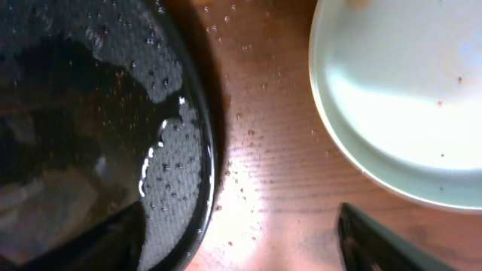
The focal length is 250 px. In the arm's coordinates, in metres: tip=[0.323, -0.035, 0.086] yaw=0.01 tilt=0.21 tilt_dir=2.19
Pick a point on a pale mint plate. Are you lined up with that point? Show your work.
Pale mint plate: at (407, 98)
Spot straight below the gripper: (255, 148)
Gap right in the picture ≈ 0.097 m
Gap up in the picture ≈ 0.040 m
Picture right, in the arm's axes = (cos(yaw), sin(yaw)) = (cos(0.01), sin(0.01)) = (1.000, 0.010)
Picture up, in the arm's axes = (-sin(yaw), cos(yaw)) = (-0.010, 1.000)
Move = gap right · picture right + gap up · picture up = 0.097 · (1.000, 0.010) + 0.040 · (-0.010, 1.000) = (0.097, 0.041) m
Goal = tip + move = (0.323, -0.035) + (0.097, 0.041) = (0.420, 0.006) m
Distance to move = √(0.097² + 0.041²) = 0.105 m
Lined up (within 0.02 m)? 0.105 ≥ 0.02, so no
